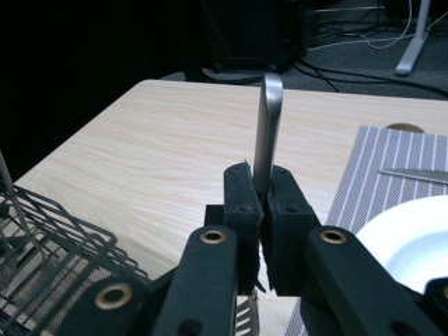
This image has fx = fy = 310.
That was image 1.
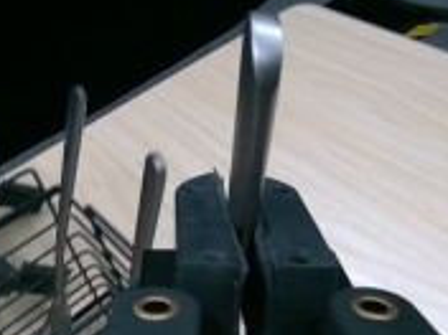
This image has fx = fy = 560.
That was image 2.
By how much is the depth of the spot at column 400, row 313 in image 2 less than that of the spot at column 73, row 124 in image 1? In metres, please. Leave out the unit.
1.14

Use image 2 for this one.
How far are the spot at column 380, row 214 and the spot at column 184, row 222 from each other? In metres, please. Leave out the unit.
0.35

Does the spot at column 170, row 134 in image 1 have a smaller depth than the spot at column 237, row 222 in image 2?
Nope

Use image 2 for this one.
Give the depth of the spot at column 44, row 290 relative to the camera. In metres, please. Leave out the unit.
0.38

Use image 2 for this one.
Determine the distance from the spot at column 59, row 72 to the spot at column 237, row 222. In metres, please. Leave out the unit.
1.10

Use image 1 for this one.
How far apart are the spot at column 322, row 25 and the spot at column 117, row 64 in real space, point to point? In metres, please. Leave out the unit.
1.53

